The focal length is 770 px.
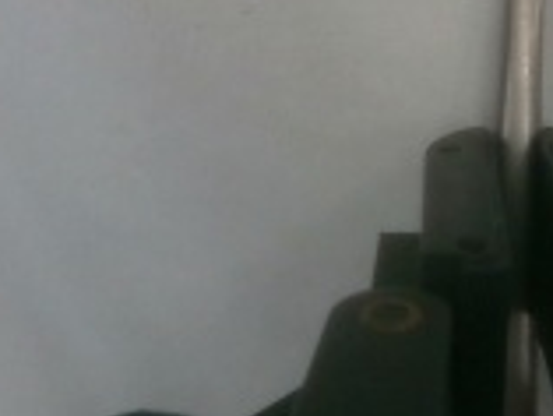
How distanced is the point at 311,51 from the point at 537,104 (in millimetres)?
33

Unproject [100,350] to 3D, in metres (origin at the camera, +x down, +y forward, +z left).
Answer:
(0.021, 0.126, 0.025)

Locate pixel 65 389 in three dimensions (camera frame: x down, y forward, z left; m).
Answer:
(0.027, 0.129, 0.031)

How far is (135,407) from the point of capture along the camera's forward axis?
12.6cm

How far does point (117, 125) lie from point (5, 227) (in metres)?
0.024

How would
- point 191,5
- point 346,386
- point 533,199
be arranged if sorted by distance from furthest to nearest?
point 191,5 → point 533,199 → point 346,386

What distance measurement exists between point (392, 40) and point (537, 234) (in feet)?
0.122

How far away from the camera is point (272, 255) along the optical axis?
0.116 meters

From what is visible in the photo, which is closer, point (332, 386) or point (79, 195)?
point (332, 386)

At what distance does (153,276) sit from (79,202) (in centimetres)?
1.6

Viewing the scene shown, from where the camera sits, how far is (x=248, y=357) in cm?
12.0

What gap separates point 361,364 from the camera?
0.214 feet

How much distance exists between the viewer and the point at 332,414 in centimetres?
6.0

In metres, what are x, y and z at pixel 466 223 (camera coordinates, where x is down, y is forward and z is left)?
(0.002, 0.076, -0.019)

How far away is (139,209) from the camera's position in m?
0.121

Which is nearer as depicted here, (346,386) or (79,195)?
(346,386)

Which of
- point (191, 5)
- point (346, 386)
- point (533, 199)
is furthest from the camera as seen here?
point (191, 5)

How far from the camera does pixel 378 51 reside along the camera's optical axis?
0.353ft

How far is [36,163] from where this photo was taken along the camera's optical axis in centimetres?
12.4

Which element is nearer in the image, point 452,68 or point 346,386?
point 346,386

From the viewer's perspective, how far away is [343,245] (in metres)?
0.113

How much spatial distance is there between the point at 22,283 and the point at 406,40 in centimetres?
6.9

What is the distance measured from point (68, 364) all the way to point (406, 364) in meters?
0.076
